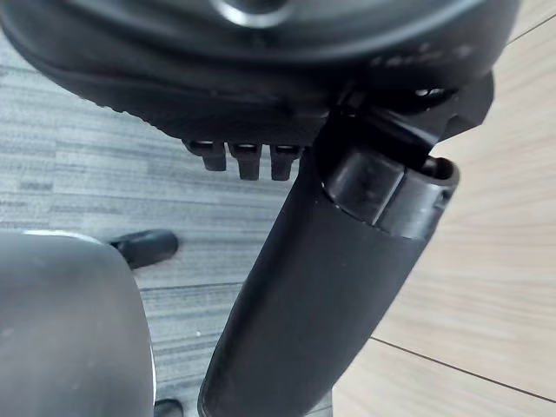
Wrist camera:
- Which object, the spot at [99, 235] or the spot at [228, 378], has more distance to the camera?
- The spot at [99, 235].
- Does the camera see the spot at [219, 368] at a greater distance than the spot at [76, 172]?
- Nope.
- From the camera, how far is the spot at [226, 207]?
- 627 mm.
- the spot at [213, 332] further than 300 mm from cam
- Yep.
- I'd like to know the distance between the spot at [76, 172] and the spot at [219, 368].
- 610 mm.
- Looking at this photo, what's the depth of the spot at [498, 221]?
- 362 mm.
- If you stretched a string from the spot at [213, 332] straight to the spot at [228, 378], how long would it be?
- 572 mm.
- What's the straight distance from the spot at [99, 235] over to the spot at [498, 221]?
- 682 mm.
